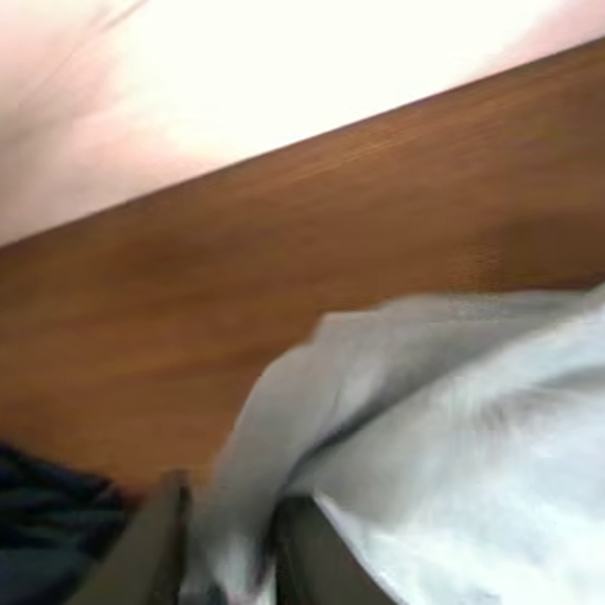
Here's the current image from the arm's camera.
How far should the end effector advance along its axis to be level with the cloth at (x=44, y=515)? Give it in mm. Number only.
223
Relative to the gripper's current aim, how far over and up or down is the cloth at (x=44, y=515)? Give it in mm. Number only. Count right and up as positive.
(-143, -247)
